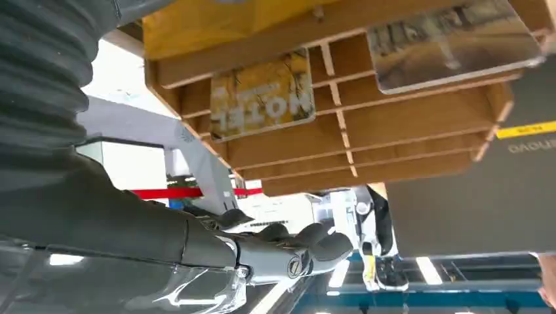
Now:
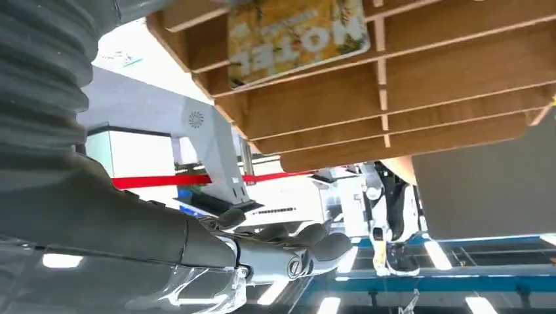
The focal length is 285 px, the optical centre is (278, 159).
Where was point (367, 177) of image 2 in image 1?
[357, 192]
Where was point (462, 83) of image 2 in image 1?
[411, 127]
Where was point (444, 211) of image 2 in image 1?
[412, 232]
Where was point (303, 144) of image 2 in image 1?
[280, 173]
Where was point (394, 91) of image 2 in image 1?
[354, 133]
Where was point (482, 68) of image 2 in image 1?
[427, 115]
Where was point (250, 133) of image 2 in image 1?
[234, 163]
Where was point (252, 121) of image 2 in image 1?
[235, 152]
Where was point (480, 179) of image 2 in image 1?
[444, 203]
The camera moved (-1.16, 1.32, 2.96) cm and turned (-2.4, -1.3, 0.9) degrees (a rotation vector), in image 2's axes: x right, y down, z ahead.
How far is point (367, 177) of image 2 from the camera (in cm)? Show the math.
Same point in image 1: (357, 192)
Lens distortion: small
Without the rotation = (357, 192) rotated by (2.4, 1.3, -0.9) degrees = (364, 179)
Disparity in x = 364 - 367 = -3 px, too small to triangulate
Depth ≈ 187.0 cm
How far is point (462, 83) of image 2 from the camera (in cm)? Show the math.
Same point in image 1: (411, 127)
Lens distortion: small
Without the rotation = (411, 127) rotated by (2.4, 1.3, -0.9) degrees = (419, 112)
Disparity in x = 419 - 462 = -43 px
Pixels from centre = 419 - 278 = 141 px
Depth = (focal length · move right - pixels from centre · move ahead) / disparity = (285 · (-1.16) - 141 · 2.96) / (-43) = (-330.6 - 417.36) / (-43) = -747.96 / (-43) = 17.4 cm
